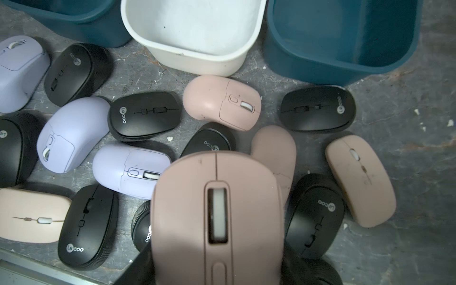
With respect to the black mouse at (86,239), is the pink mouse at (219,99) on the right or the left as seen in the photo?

right

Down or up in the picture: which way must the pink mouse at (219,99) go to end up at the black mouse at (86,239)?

down

